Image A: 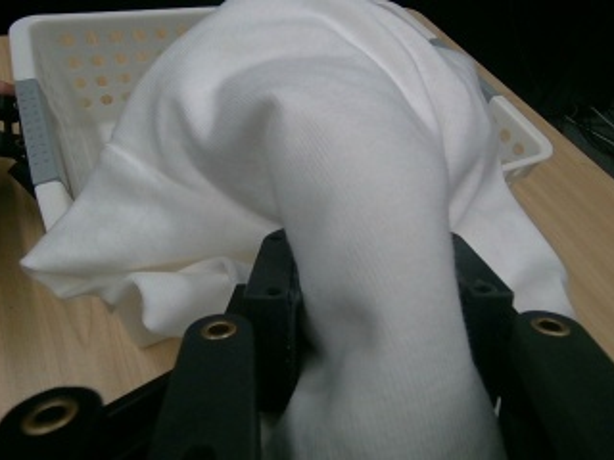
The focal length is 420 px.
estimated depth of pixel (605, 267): 33 cm
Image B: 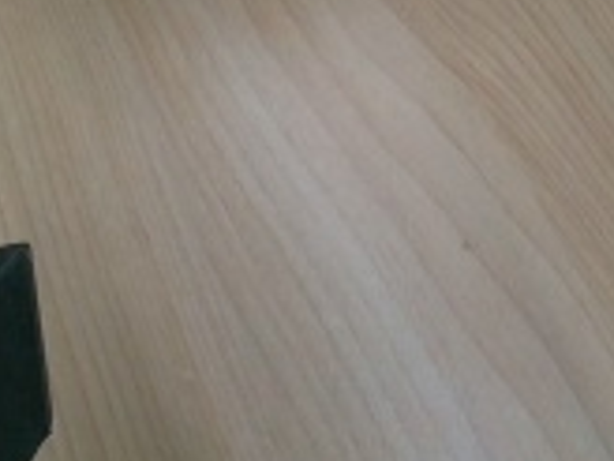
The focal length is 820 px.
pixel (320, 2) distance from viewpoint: 21 cm
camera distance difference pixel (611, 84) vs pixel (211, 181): 5 cm
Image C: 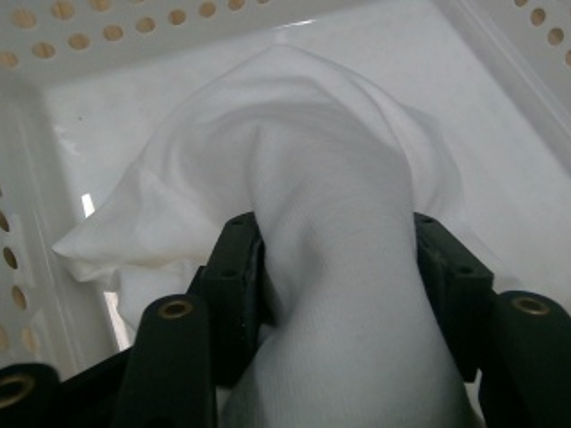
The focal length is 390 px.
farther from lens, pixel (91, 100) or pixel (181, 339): pixel (91, 100)
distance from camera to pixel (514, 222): 19 cm
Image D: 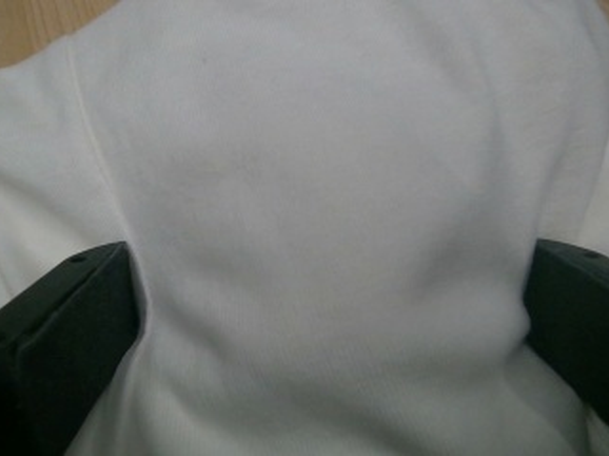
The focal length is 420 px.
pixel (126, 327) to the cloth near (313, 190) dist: 5 cm
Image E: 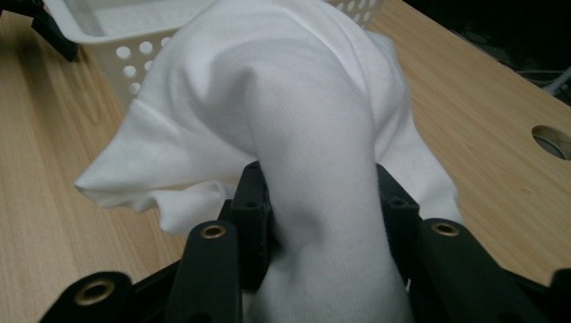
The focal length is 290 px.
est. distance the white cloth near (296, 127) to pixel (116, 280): 5 cm
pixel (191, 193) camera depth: 11 cm
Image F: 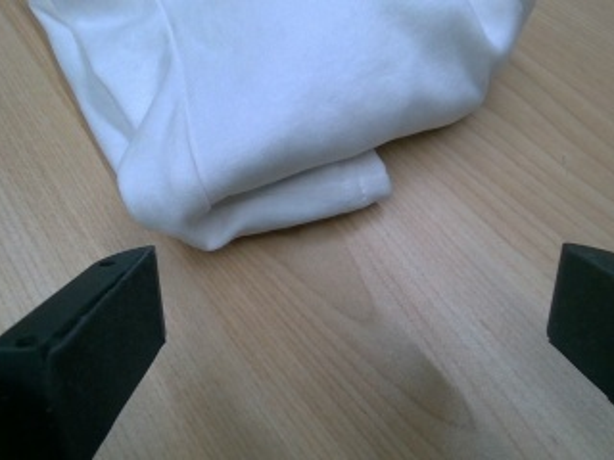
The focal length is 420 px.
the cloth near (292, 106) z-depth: 12 cm
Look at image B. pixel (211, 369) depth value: 17 cm
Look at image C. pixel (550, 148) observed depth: 20 cm
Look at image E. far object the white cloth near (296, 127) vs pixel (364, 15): pixel (364, 15)
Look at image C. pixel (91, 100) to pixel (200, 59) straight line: 6 cm
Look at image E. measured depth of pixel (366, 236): 6 cm
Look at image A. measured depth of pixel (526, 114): 46 cm
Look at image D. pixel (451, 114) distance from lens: 10 cm
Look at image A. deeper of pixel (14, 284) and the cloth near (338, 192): pixel (14, 284)
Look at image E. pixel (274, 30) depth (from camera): 9 cm
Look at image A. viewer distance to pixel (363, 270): 7 cm
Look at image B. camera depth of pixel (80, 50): 19 cm
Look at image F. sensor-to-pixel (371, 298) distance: 13 cm
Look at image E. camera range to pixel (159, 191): 10 cm
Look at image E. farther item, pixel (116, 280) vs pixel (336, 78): pixel (336, 78)
